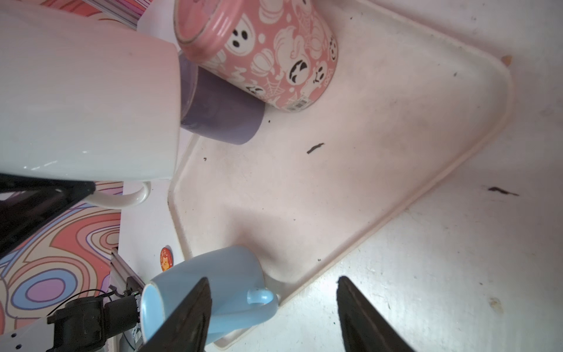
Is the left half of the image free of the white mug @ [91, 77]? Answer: no
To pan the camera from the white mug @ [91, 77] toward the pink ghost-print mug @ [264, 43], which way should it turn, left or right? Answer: right
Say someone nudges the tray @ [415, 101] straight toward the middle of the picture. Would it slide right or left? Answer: left
